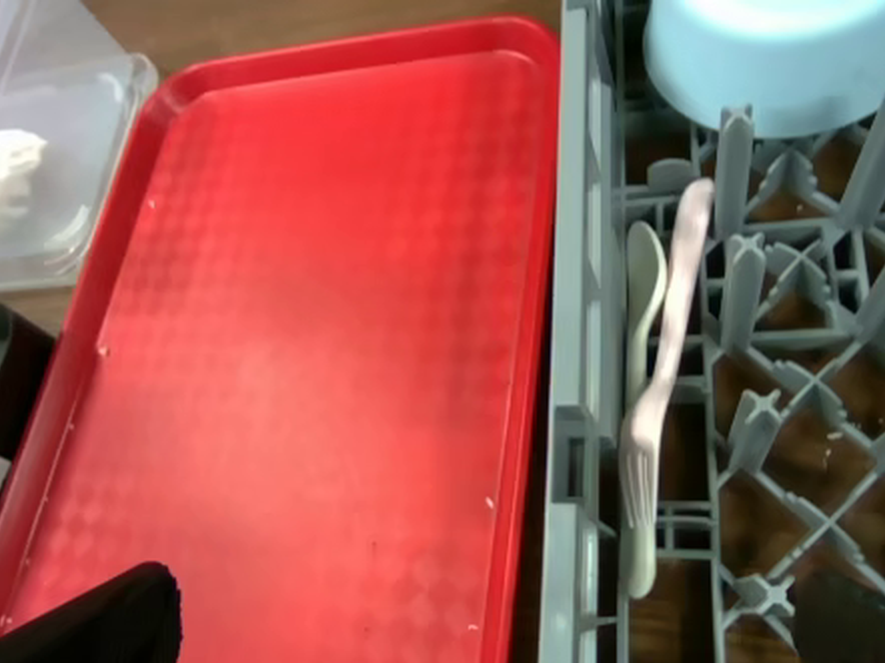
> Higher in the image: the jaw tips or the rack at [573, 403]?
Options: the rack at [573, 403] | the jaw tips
the rack at [573, 403]
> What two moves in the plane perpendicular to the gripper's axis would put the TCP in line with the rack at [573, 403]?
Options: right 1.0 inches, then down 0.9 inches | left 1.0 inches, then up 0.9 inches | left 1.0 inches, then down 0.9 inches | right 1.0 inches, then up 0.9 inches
right 1.0 inches, then down 0.9 inches
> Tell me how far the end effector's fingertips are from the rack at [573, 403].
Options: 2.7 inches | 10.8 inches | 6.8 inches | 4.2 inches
4.2 inches
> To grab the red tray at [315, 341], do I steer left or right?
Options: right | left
left
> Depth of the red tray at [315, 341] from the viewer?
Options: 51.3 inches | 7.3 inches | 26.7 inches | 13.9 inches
13.9 inches
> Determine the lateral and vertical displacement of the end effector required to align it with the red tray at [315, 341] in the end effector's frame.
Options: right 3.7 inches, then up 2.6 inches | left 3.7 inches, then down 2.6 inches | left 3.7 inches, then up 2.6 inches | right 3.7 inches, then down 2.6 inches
left 3.7 inches, then down 2.6 inches
